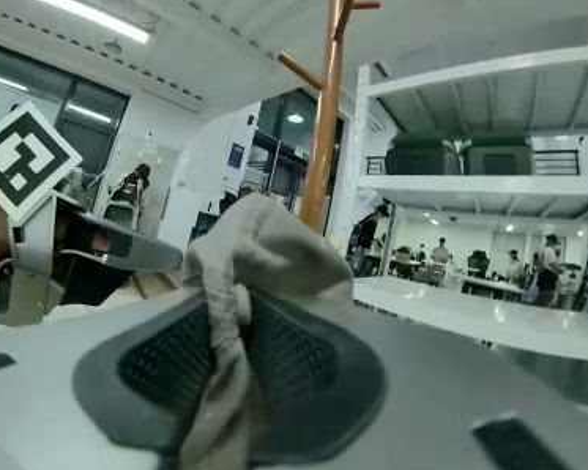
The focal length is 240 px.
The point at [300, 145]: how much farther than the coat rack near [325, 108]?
Roughly 5.09 m.
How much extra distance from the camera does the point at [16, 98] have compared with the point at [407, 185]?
Roughly 0.61 m.
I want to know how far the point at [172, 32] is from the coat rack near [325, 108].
Roughly 2.55 m.
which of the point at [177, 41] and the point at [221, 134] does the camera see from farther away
The point at [221, 134].
